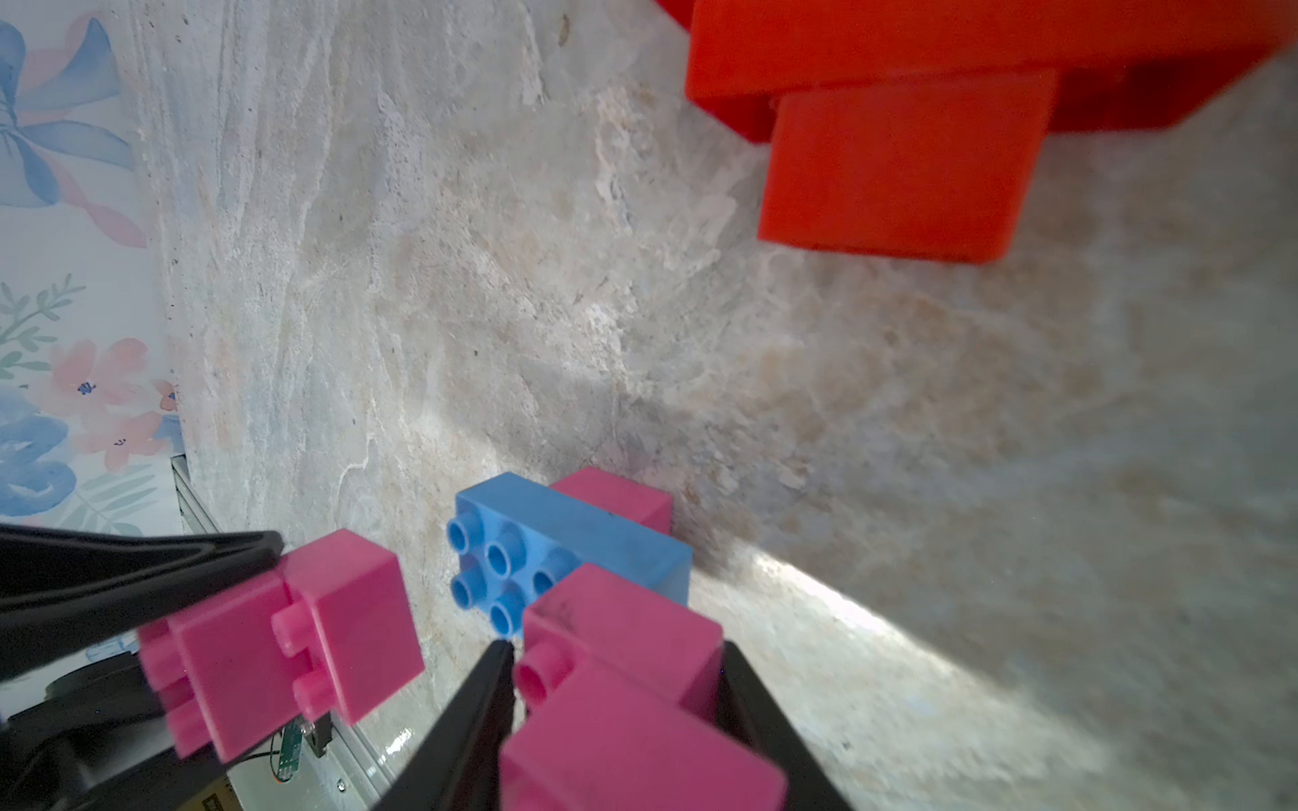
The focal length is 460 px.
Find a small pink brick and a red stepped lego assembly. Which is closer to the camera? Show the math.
Small pink brick: pixel (606, 491), depth ≈ 12.9 cm
Red stepped lego assembly: pixel (903, 103), depth ≈ 5.8 cm
Depths: 5.8 < 12.9
Closer: red stepped lego assembly
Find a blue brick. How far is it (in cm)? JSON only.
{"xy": [524, 533], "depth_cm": 10.8}
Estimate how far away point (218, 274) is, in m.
0.323
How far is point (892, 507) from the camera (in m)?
0.096
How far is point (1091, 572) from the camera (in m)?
0.079
